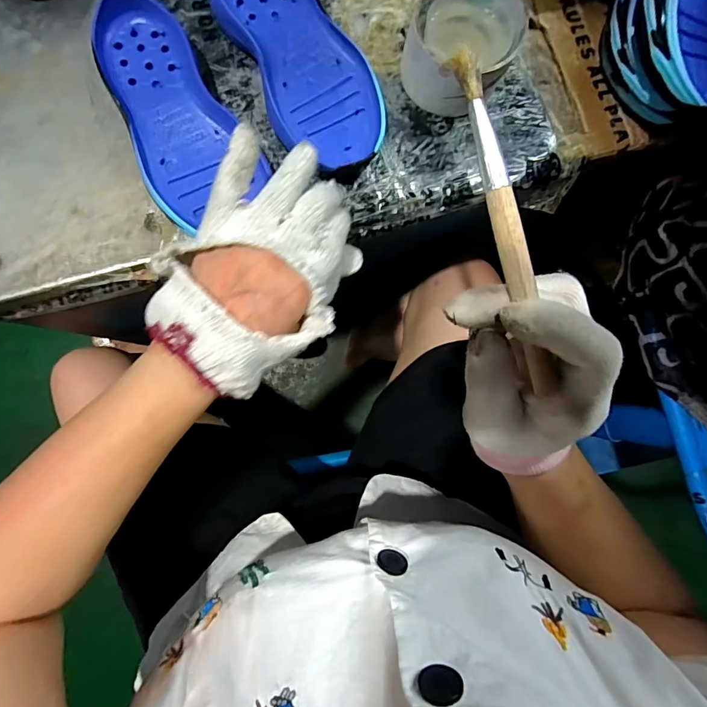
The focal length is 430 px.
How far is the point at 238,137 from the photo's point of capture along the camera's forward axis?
0.798 feet

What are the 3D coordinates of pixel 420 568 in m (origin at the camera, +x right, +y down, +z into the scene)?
(0.036, 0.118, 0.254)

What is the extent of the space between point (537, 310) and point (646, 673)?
0.573 feet

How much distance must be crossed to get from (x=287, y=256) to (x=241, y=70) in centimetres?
19.9

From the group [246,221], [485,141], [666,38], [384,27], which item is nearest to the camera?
[485,141]

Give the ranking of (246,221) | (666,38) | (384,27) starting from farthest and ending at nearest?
(384,27), (666,38), (246,221)

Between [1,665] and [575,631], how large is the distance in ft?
0.95

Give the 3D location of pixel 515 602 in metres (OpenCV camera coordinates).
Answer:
(0.082, 0.126, 0.238)

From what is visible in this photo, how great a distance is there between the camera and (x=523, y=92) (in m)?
0.35

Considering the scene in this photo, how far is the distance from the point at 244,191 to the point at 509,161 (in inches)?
8.94

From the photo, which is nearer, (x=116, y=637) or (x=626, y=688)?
(x=626, y=688)

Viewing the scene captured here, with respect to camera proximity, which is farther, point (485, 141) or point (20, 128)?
point (20, 128)

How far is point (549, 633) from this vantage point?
0.752ft

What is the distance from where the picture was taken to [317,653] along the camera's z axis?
21.8 cm

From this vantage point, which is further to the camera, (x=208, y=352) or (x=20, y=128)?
(x=20, y=128)

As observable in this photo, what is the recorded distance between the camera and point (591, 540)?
0.960 feet

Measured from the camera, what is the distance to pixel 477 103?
0.596ft

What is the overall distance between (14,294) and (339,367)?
740mm

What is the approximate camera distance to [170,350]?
0.805 ft

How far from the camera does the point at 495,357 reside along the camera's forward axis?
0.652 feet

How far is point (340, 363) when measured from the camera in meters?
1.01

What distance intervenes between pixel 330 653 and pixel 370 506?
0.479 ft

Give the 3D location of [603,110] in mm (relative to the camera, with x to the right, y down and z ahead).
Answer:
(211, -207, 362)
